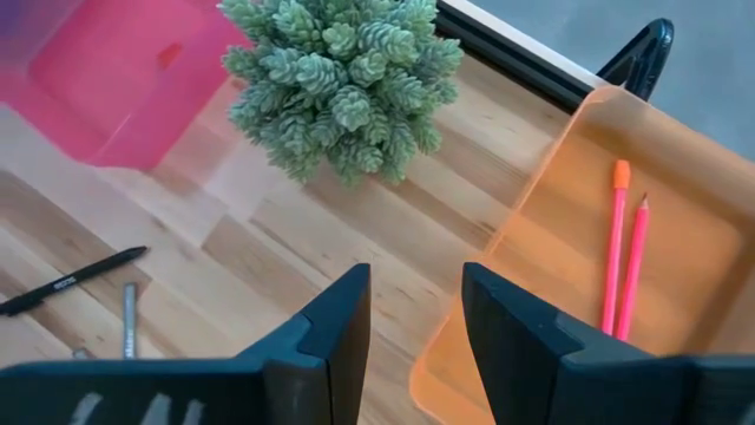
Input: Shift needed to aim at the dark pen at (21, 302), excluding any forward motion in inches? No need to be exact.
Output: left 13 in, down 5 in
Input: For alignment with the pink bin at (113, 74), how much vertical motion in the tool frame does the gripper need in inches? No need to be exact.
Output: up 2 in
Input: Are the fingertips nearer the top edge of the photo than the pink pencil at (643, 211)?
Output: no
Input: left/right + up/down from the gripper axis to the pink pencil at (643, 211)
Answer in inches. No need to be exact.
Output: right 8 in, down 2 in
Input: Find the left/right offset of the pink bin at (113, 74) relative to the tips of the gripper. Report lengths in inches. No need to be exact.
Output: left 11 in
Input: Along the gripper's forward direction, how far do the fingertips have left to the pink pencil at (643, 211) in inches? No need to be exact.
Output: 8 in
